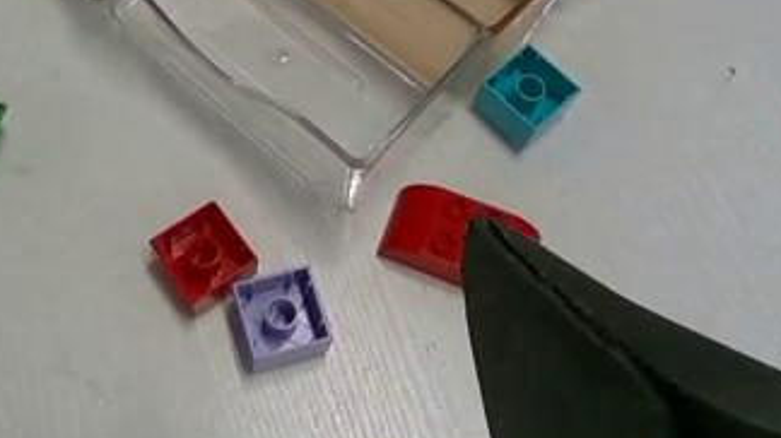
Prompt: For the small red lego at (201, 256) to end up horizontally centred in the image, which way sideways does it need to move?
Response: Right

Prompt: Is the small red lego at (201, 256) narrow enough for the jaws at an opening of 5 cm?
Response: Yes

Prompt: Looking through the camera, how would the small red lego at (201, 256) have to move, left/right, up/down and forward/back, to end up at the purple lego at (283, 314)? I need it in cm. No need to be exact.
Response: Right 3 cm, down 2 cm, back 1 cm

